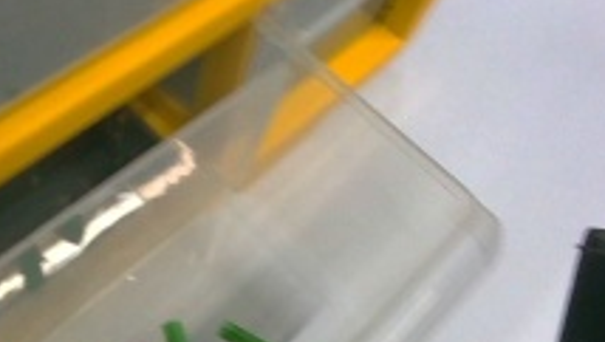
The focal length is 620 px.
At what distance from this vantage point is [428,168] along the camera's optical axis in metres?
0.170

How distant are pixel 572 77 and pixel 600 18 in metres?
0.060

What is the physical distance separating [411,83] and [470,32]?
5.9 cm

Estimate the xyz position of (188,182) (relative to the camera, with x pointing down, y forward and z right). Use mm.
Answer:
(4, 193, -37)

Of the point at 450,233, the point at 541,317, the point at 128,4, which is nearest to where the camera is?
the point at 128,4

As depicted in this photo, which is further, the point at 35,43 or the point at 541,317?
the point at 541,317

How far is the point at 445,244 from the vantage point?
15.9 cm

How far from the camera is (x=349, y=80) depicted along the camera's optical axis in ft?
0.963

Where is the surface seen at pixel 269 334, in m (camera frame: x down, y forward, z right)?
(0.065, 0.239, -0.013)

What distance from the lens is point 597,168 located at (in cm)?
33.8

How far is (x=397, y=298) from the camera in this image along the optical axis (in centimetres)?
14.6

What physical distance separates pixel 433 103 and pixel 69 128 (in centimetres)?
22.9

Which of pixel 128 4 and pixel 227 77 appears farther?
pixel 227 77

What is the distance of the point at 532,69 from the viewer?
365 millimetres

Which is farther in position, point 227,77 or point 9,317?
point 227,77

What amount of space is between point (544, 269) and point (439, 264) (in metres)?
0.161

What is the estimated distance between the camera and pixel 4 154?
0.405ft

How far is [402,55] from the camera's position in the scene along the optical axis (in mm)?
345

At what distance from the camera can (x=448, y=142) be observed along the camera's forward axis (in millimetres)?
320

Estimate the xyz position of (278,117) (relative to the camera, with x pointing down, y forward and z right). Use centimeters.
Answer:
(-1.7, 20.3, -0.9)

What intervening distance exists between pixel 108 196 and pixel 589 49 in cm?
32.7

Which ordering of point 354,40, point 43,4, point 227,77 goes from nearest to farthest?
point 43,4 < point 227,77 < point 354,40
